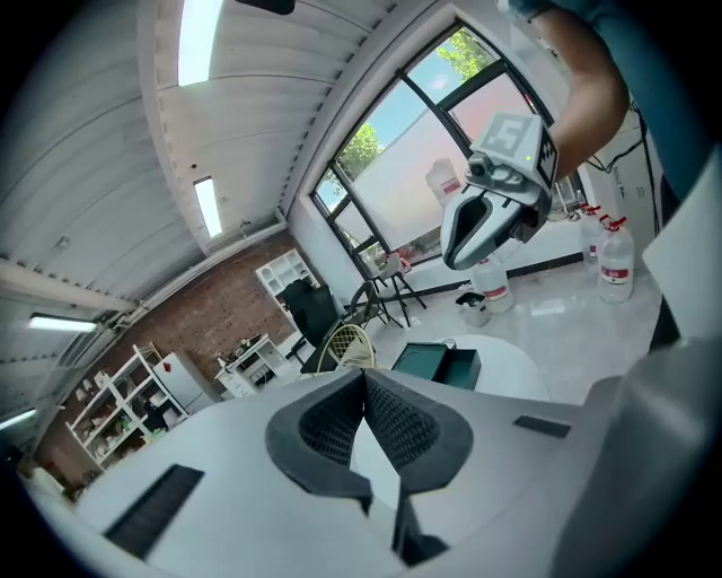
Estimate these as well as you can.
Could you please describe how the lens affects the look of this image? The wide fisheye lens bends straight lines and leaves dark, rounded corners around the tilted view.
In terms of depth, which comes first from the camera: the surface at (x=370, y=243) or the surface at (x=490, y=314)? the surface at (x=490, y=314)
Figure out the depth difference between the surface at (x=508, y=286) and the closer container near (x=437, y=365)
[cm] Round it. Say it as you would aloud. one hundred five centimetres
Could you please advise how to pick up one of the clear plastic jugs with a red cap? Grip it firmly by the neck or handle and keep it upright, as it could be heavy if it's full.
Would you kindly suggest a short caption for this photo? Gripper's fisheye view of a bright workshop
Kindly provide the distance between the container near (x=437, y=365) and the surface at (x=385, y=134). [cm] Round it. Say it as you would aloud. three hundred thirty-nine centimetres
